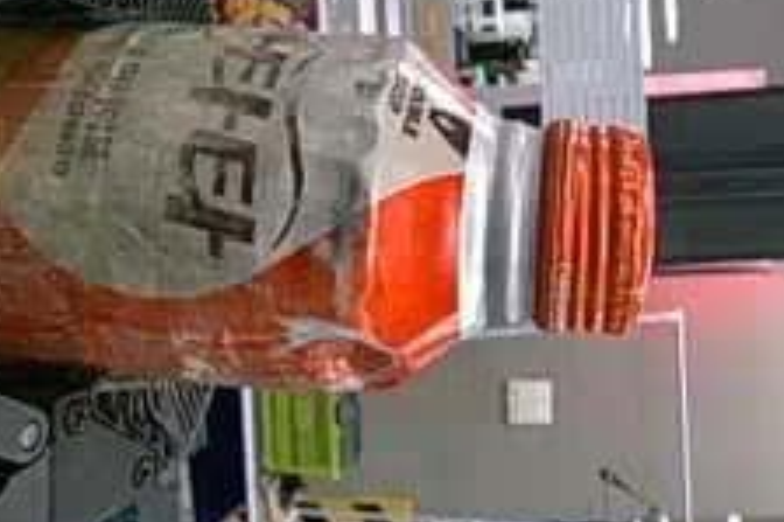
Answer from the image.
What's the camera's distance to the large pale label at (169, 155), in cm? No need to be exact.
13 cm

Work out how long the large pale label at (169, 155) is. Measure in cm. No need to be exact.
8 cm

